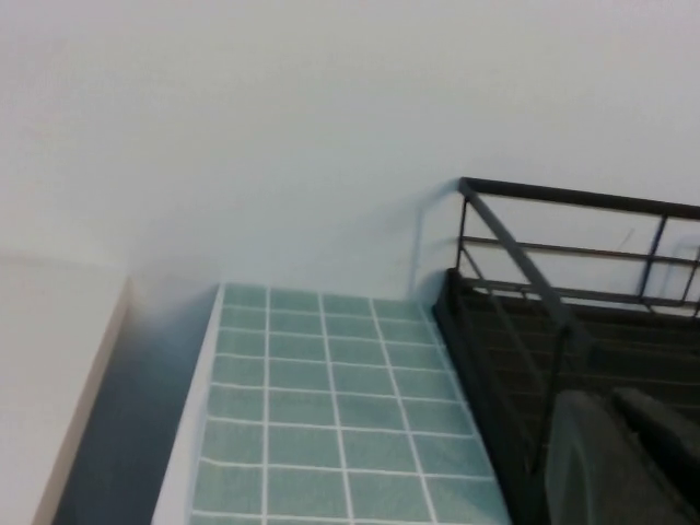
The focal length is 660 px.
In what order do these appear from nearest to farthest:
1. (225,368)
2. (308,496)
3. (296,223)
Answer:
(308,496) → (225,368) → (296,223)

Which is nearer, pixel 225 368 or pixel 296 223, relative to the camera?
pixel 225 368

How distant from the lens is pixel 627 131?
1.997 feet

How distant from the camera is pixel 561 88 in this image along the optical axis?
0.590 metres

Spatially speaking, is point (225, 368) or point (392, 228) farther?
point (392, 228)

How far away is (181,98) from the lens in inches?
22.54

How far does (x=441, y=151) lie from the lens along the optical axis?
605 mm

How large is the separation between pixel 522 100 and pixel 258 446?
1.233 ft

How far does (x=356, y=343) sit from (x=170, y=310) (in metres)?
0.197

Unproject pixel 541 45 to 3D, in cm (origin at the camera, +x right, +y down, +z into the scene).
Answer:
(16.2, -19.2, 57.4)

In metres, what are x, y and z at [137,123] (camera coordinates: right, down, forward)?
(-0.186, -0.126, 0.578)

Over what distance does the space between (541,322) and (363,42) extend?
0.990 feet

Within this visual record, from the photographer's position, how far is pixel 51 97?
56.6cm

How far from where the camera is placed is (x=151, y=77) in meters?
0.564

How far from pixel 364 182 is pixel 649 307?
323 mm

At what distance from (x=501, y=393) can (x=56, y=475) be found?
0.289 m

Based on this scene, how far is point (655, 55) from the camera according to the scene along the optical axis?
0.583 metres

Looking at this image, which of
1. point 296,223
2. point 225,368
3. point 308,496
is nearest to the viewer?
point 308,496

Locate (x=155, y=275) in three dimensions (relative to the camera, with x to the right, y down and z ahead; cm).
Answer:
(-18.6, 0.6, 63.1)

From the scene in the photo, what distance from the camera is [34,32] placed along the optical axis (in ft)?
1.788

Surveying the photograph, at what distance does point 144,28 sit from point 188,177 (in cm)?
12.7

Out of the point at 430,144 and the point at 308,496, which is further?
the point at 430,144

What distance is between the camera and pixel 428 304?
661mm
